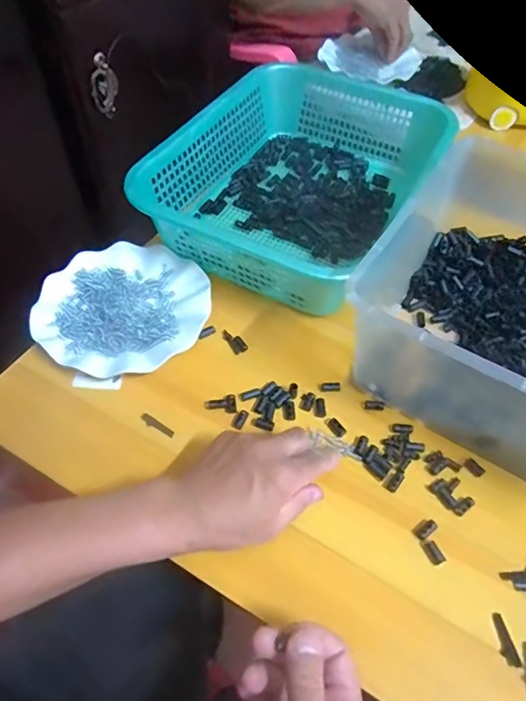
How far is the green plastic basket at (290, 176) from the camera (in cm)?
62.6
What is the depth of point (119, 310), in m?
0.52
